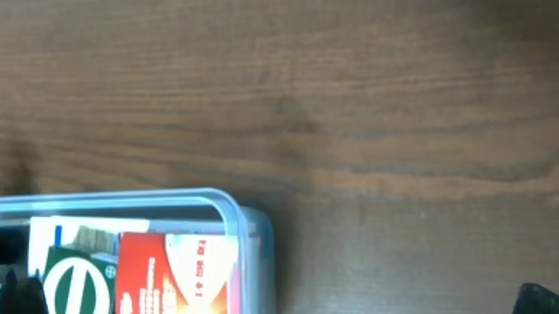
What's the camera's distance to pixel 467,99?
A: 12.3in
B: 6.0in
A
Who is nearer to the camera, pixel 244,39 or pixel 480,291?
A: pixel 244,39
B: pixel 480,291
B
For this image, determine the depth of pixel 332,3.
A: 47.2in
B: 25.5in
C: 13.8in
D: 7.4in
C
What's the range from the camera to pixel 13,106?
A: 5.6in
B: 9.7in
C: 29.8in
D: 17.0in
D
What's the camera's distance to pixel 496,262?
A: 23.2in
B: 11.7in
B
